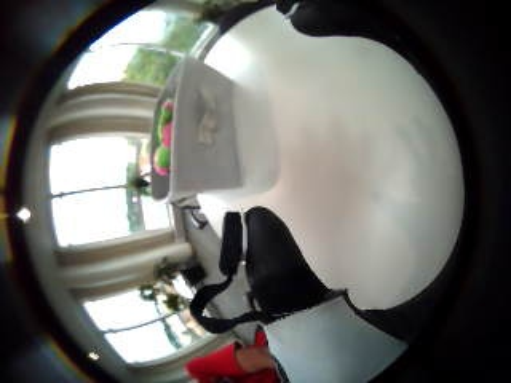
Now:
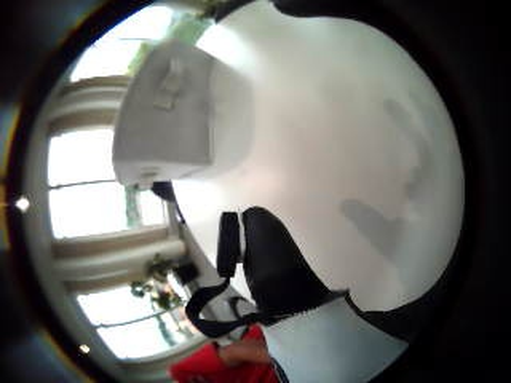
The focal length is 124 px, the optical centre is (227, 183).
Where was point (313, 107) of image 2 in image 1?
[316, 163]
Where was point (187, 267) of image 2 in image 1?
[195, 269]
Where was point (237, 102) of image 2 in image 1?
[261, 147]
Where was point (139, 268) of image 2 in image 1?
[147, 272]
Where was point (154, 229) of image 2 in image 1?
[160, 232]
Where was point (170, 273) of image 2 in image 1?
[177, 276]
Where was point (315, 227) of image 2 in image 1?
[312, 235]
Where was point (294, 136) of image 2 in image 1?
[302, 181]
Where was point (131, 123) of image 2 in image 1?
[184, 167]
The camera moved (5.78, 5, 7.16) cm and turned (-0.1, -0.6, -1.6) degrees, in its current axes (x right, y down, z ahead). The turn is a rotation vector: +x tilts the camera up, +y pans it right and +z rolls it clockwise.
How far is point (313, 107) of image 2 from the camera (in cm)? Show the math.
Match in image 1: (316, 163)
Lens distortion: too large to triangulate
Estimated depth ≈ 9.7 cm
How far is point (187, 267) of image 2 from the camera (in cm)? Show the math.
Match in image 1: (195, 269)
Lens distortion: too large to triangulate
Estimated depth ≈ 141.8 cm
